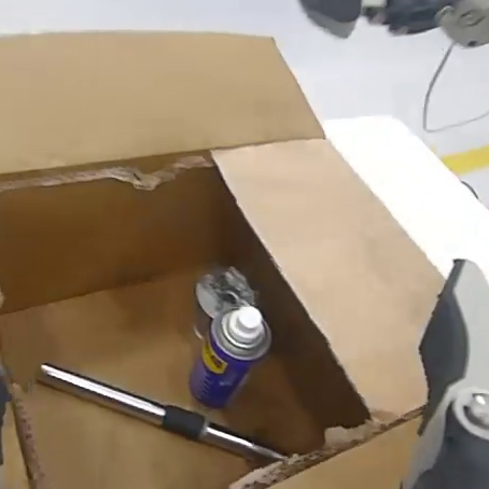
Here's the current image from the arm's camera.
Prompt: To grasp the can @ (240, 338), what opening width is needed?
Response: roughly 40 mm

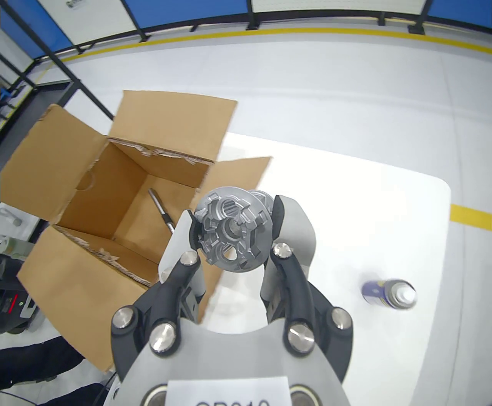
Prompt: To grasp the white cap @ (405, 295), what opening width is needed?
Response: roughly 26 mm

